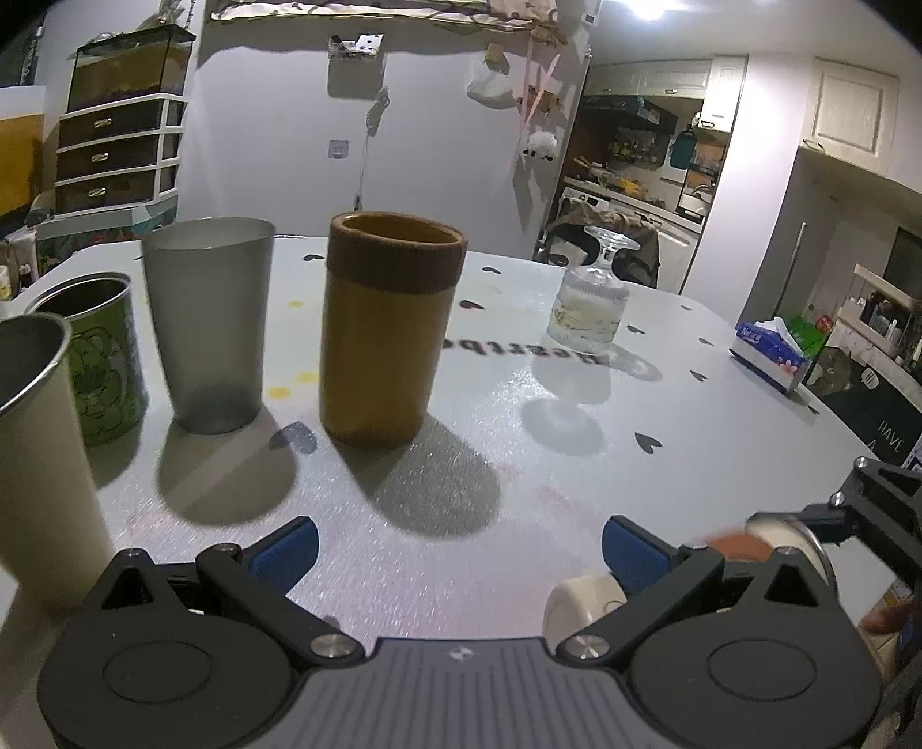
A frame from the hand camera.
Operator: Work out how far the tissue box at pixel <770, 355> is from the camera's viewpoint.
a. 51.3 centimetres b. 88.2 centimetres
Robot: a.
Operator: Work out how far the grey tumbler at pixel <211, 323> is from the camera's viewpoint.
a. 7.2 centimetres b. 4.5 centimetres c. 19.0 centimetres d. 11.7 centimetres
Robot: c.
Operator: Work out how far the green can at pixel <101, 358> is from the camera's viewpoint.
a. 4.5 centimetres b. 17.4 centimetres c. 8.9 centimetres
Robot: b.
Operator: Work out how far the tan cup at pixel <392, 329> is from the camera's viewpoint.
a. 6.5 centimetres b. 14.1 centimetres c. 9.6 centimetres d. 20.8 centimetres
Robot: d.
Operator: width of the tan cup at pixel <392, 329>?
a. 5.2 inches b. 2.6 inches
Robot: b.
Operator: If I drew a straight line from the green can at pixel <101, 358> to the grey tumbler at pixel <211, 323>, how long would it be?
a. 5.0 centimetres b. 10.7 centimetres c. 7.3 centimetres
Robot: c.
